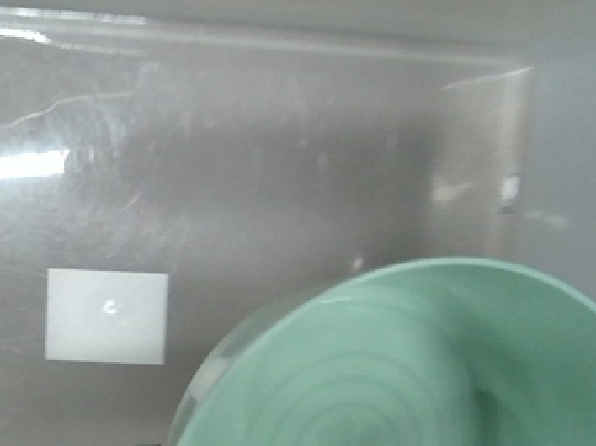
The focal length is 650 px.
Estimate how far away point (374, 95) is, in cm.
23.9
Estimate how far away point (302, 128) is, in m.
0.24
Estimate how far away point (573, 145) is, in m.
0.23
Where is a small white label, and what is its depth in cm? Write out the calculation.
Position in the image: (105, 315)
Opposite edges: (47, 314), (165, 319)
Size in the image = √((165 - 47)² + (319 - 314)²) = 118 px
Real size ≈ 4.4 cm
Depth = focal length × real size / size in the image = 650 × 4.4 / 118 = 24.2 cm
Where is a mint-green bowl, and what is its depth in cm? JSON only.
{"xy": [448, 416], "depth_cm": 19.0}
